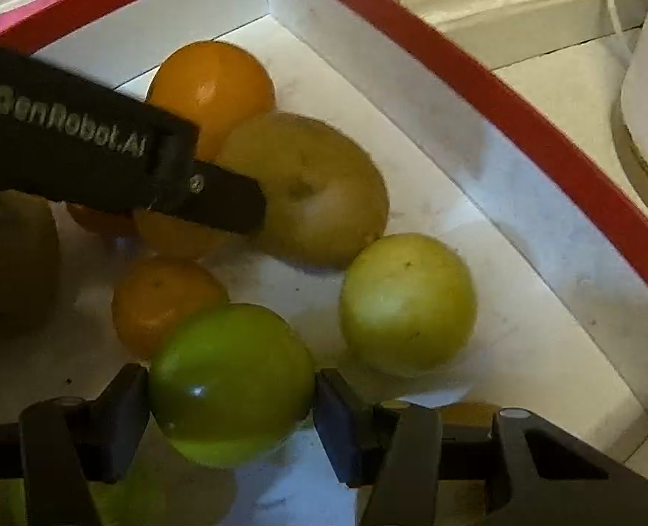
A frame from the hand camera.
Is it the case that point 441,272 lies farther from the camera than point 191,342? (yes/no)
yes
In this picture, how far from the camera is point 324,400, in mm?
125 mm
Measure point 358,189 to point 441,272, straight line. I need it in mm.
43 mm
What's the depth to point 43,272, in mm?
200 mm
What is the distance between the camera and point 521,143, in mm?
197 mm
How far is point 521,143 away from point 324,400, in mm?
131 mm
Depth of point 503,314 from the viewer, in mm?
221 mm
